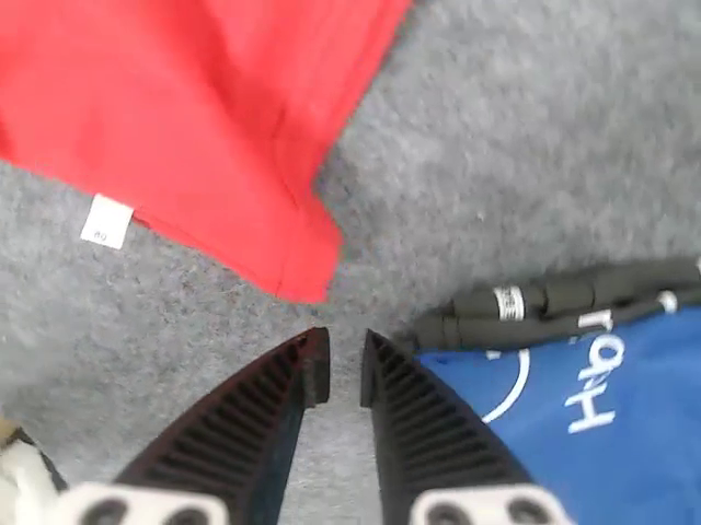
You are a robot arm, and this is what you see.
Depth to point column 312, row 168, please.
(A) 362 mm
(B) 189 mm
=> (B)
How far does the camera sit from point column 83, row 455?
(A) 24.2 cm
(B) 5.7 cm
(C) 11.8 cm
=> (A)
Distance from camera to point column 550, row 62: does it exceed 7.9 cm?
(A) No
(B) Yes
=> (B)
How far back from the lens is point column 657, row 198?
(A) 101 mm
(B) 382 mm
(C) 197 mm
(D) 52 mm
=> (C)
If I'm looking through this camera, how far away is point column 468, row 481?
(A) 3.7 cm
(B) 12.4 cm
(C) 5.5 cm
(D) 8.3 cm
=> (D)
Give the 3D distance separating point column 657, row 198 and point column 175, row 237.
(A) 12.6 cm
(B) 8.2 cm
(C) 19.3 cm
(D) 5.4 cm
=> (C)
